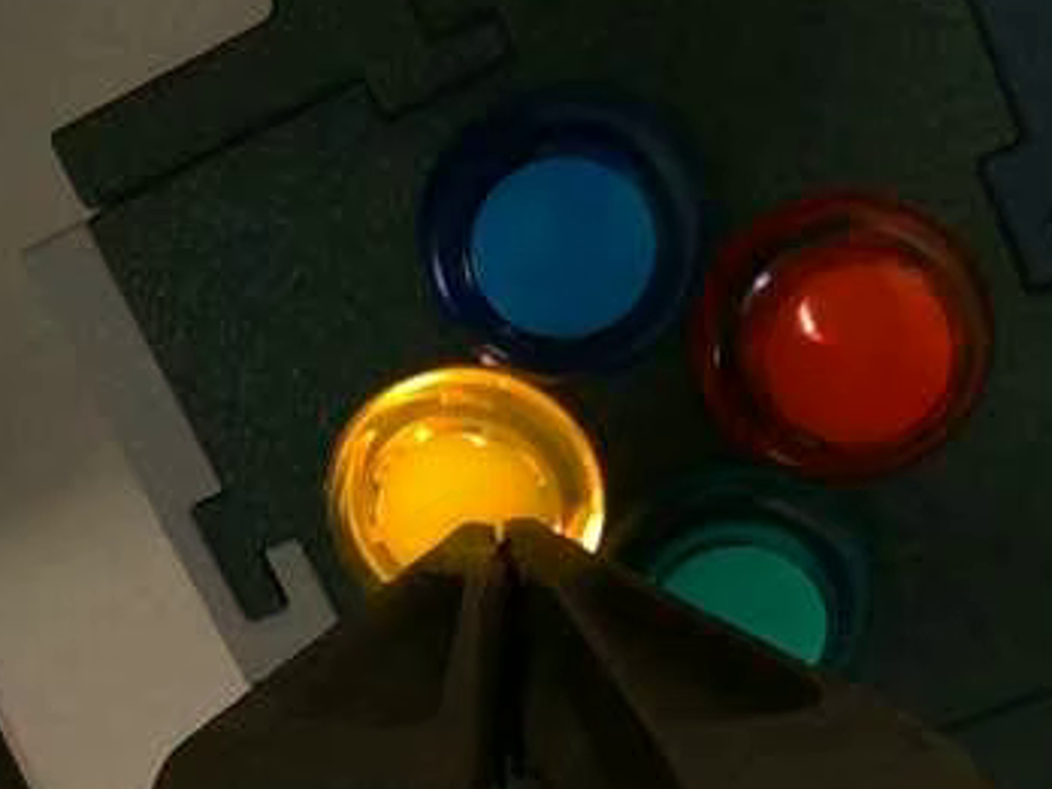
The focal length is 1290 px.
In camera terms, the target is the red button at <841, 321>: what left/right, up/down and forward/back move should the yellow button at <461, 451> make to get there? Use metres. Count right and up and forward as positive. (+0.040, +0.015, -0.011)
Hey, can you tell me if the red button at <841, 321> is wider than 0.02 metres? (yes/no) yes
